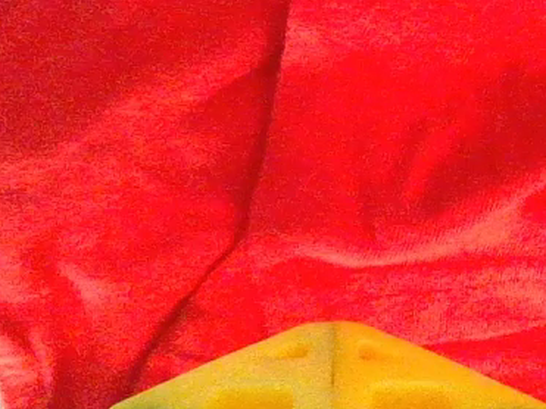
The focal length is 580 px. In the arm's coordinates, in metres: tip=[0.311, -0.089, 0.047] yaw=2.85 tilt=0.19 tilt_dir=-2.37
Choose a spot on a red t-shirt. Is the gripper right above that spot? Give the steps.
Red t-shirt: at (434, 80)
Going straight down, the gripper lands at: (318, 268)
Offset right in the picture: about 0.024 m
Offset up in the picture: about 0.039 m
Picture right, in the arm's axes = (cos(yaw), sin(yaw)) = (cos(2.85), sin(2.85)) = (-0.958, 0.287)
Picture up, in the arm's axes = (-sin(yaw), cos(yaw)) = (-0.287, -0.958)
Move = offset right * picture right + offset up * picture up = 0.024 * (-0.958, 0.287) + 0.039 * (-0.287, -0.958) = (-0.034, -0.030) m
New position = tip + move = (0.311, -0.089) + (-0.034, -0.030) = (0.277, -0.119) m
Length of the move = sqrt((-0.034)^2 + (-0.030)^2) = 0.045 m
Lined up (within 0.02 m)? 0.045 >= 0.02, so no
